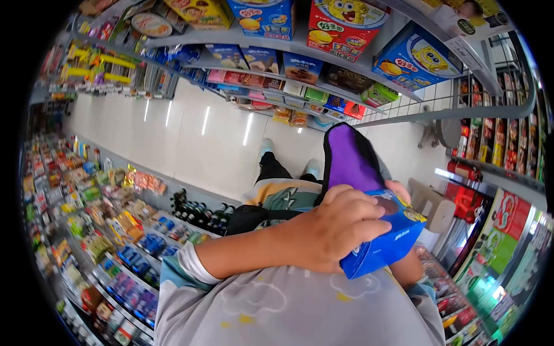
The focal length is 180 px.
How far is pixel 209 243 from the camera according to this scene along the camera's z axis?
0.848 feet

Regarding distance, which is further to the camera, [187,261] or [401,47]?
[187,261]

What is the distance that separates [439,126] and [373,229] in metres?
1.509

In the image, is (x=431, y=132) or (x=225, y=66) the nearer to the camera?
(x=225, y=66)

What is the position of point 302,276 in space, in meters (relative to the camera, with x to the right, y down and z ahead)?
(0.018, 0.146, 0.221)

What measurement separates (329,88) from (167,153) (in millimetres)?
1772

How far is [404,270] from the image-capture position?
266 mm

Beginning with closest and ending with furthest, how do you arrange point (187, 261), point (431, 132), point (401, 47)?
point (401, 47)
point (187, 261)
point (431, 132)

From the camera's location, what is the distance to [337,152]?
0.785ft

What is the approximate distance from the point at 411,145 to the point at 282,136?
136.6 centimetres

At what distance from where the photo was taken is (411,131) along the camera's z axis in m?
1.460

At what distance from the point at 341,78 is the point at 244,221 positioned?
43.1cm

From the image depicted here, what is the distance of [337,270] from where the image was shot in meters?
0.211

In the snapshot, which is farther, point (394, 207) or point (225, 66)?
point (225, 66)

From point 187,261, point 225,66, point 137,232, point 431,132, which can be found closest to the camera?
point 187,261

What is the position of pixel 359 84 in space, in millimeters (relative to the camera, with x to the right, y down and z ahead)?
(176, -226, 381)

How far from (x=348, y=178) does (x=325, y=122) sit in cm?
101.1

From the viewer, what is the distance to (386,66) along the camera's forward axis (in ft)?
0.728

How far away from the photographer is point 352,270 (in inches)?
7.27

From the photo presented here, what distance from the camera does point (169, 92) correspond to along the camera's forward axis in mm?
1239

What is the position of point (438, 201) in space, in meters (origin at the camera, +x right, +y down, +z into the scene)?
(1.898, 0.356, 1.641)

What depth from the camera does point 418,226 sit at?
17.8cm

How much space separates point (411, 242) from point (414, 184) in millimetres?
1805
